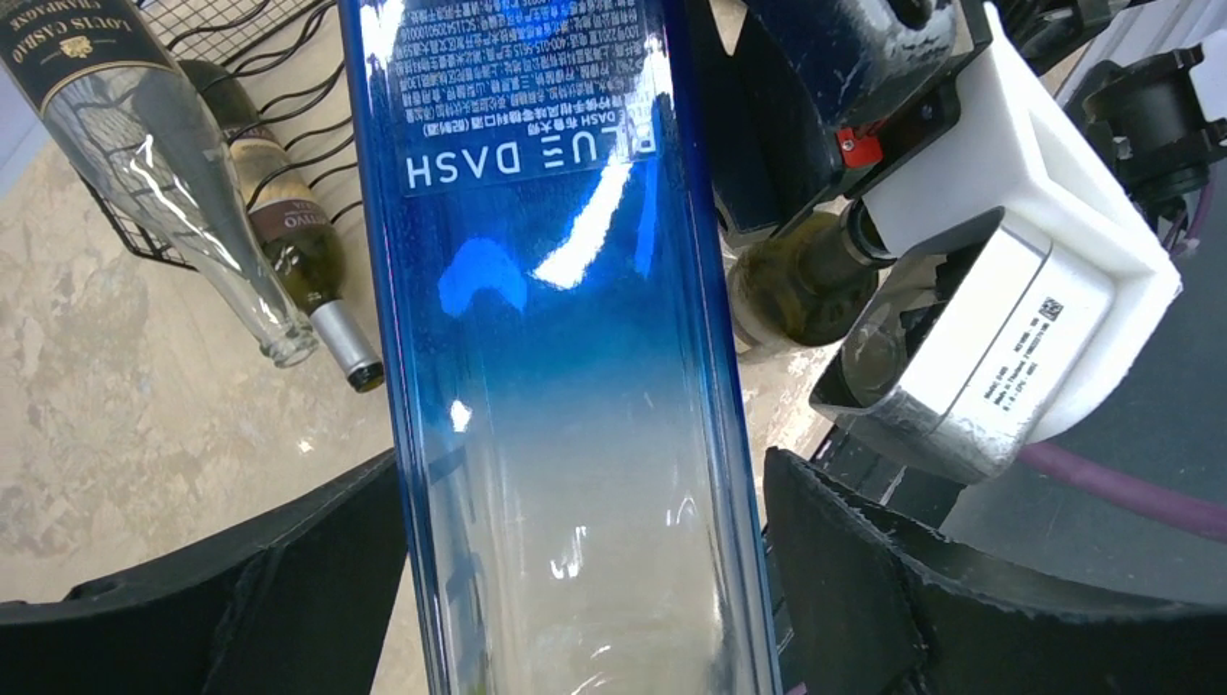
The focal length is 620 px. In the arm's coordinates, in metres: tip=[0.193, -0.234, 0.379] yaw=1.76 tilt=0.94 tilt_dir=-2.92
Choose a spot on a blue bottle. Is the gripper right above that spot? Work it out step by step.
Blue bottle: at (585, 558)
Where the gripper would land: (589, 454)
Offset right in the image ≈ 0.003 m
Offset up in the image ≈ -0.016 m
Image right, in the arm's axes = (cos(yaw), sin(yaw)) = (cos(1.76), sin(1.76)) = (-0.188, 0.982)
Image up, in the arm's axes = (-sin(yaw), cos(yaw)) = (-0.982, -0.188)
Move = offset right × image right + offset up × image up = 0.003 × (-0.188, 0.982) + (-0.016) × (-0.982, -0.188) = (0.015, 0.006) m
Target = tip + move = (0.193, -0.234) + (0.015, 0.006) = (0.208, -0.228) m
Length of the move = √(0.015² + 0.006²) = 0.016 m
Lined up (within 0.02 m)? 0.016 < 0.02, so yes
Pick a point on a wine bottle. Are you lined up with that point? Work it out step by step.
Wine bottle: at (295, 232)
Where the gripper would land: (589, 454)
Offset right in the image ≈ -0.247 m
Offset up in the image ≈ 0.143 m
Image right, in the arm's axes = (cos(yaw), sin(yaw)) = (cos(1.76), sin(1.76)) = (-0.188, 0.982)
Image up, in the arm's axes = (-sin(yaw), cos(yaw)) = (-0.982, -0.188)
Move = offset right × image right + offset up × image up = -0.247 × (-0.188, 0.982) + 0.143 × (-0.982, -0.188) = (-0.094, -0.269) m
Target = tip + move = (0.193, -0.234) + (-0.094, -0.269) = (0.099, -0.503) m
Length of the move = √((-0.094)² + (-0.269)²) = 0.285 m
Lined up (within 0.02 m)? 0.285 ≥ 0.02, so no
